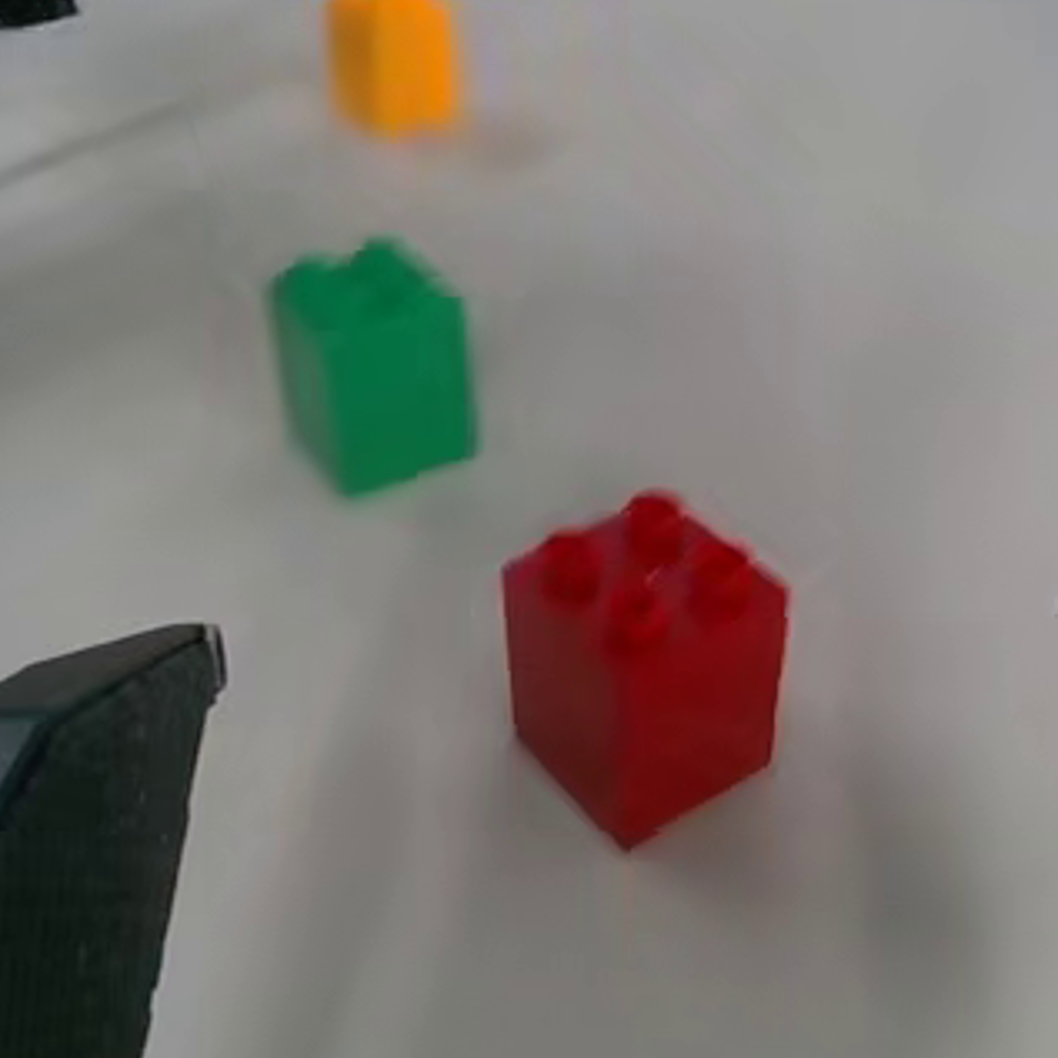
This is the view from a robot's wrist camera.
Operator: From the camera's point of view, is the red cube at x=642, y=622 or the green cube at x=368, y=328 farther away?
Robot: green cube
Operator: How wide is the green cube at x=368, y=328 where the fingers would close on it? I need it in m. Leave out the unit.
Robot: 0.039
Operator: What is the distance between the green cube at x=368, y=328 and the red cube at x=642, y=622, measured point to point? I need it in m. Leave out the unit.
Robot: 0.097
